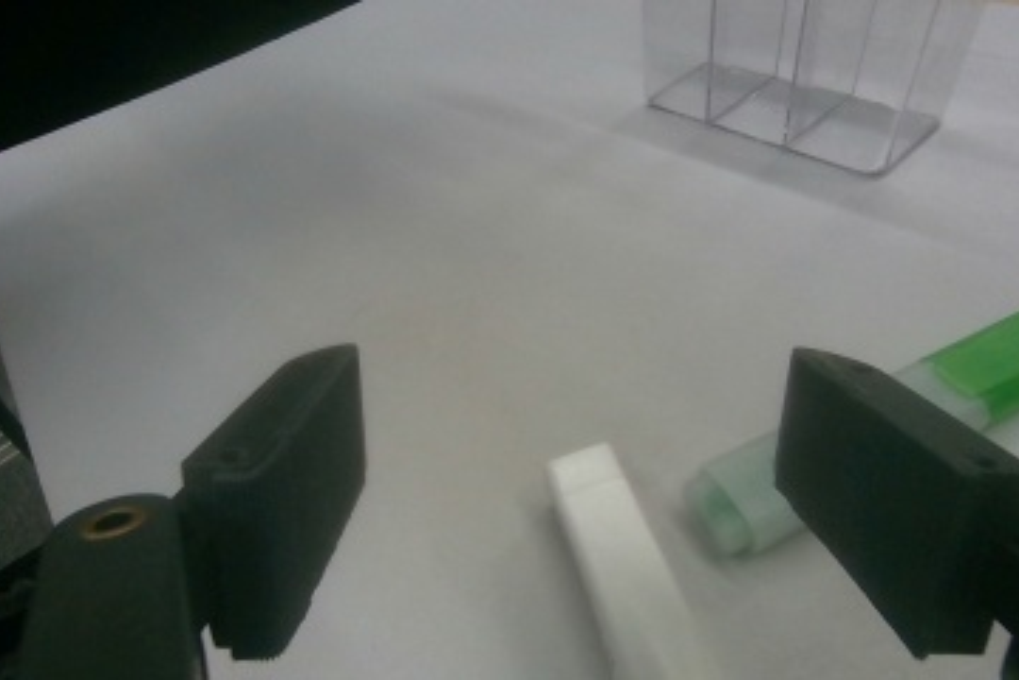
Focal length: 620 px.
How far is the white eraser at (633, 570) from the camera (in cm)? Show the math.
Actual size ≈ 2.0 cm
Endpoints: (586, 590), (665, 558)
Size in the image = sqrt((665 - 586)^2 + (590 - 558)^2) = 85 px
Distance = focal length * actual size / size in the image = 620 * 2.0 / 85 = 14.6 cm
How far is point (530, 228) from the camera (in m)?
0.269
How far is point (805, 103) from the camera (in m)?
0.256
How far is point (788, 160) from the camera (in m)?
0.273
